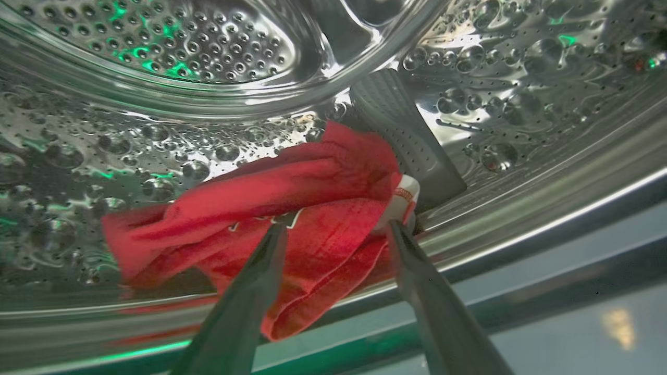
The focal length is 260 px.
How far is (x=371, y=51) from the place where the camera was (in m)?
0.276

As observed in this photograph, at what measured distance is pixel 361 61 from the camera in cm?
28.3

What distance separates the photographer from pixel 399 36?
0.262m

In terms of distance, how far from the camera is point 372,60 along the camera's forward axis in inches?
11.04

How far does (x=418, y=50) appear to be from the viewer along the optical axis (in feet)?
0.859

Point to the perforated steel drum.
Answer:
[156,51]

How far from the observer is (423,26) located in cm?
25.0

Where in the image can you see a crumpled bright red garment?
(250, 208)
